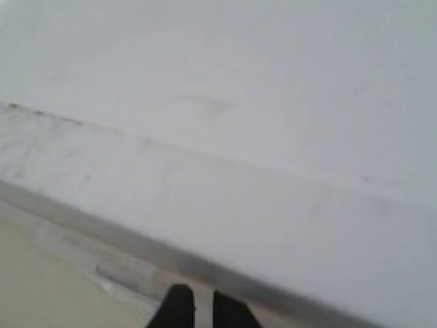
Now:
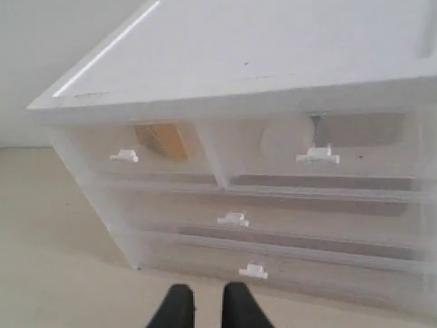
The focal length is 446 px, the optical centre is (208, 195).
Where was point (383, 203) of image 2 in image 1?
out of view
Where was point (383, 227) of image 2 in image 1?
out of view
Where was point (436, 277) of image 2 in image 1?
out of view
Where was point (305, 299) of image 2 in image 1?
out of view
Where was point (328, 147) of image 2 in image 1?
out of view
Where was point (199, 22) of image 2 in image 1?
out of view
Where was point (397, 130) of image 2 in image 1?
out of view
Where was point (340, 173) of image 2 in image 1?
out of view
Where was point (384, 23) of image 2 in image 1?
out of view
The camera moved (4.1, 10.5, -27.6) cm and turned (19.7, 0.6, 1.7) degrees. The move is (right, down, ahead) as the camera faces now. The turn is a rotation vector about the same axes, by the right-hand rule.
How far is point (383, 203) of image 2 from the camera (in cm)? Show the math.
In image 1: out of view, so can't triangulate
Depth by eye ≈ 32.6 cm
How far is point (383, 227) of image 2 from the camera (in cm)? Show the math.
In image 1: out of view, so can't triangulate
Depth by eye ≈ 34.1 cm
